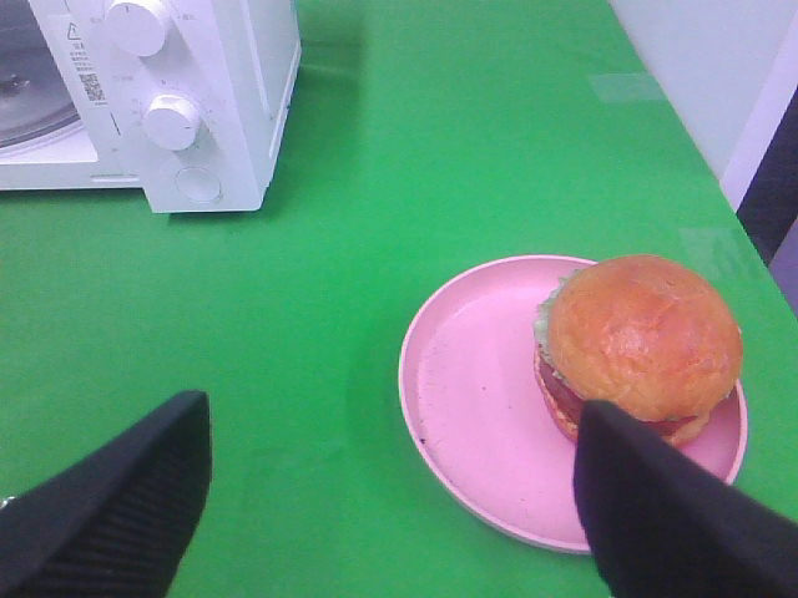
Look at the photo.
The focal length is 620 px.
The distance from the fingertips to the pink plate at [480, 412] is 0.280 meters.
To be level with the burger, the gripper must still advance 0.173 meters.
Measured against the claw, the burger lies right.
